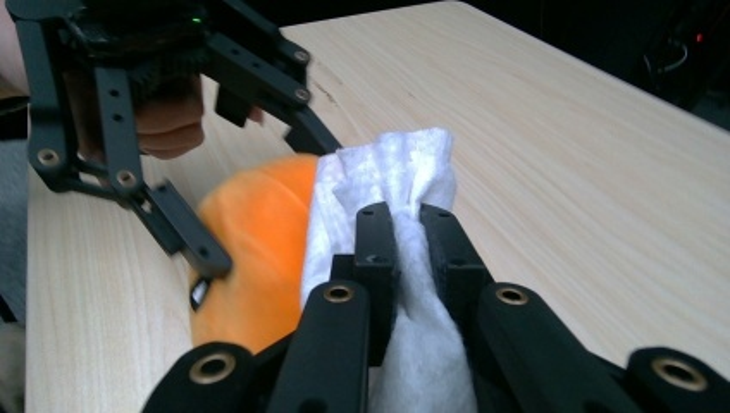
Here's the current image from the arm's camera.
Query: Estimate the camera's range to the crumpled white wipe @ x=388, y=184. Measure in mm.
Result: Approximately 118 mm.
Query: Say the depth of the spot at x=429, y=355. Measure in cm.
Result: The camera is 7.0 cm from the spot at x=429, y=355.
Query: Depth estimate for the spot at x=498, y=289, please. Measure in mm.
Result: About 69 mm from the camera.
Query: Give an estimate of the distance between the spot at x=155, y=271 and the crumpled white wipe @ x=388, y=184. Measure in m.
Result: Best guess: 0.190 m.
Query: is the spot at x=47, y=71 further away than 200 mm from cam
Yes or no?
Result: no
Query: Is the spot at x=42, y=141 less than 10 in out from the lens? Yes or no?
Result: yes
